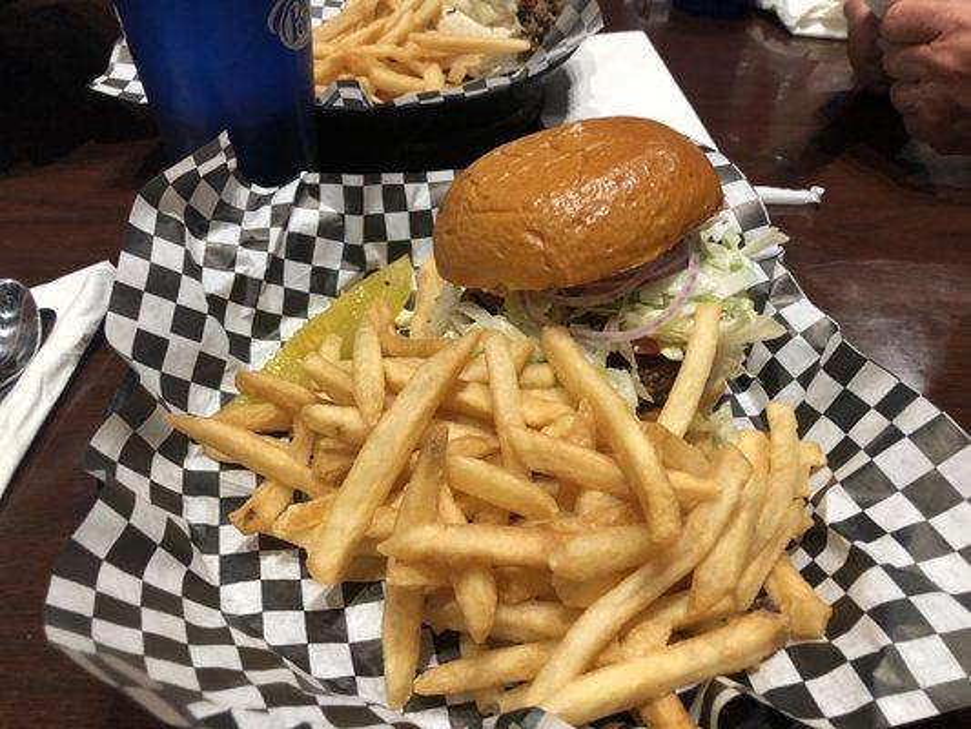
As for the white napkin located at (620, 86) and the pile of french fries located at (527, 514), the farther away is the white napkin.
Along the camera's viewing axis, the hamburger is 15.8 inches out.
The picture puts the single french fry located at (643, 582) at a depth of 13.8 inches.
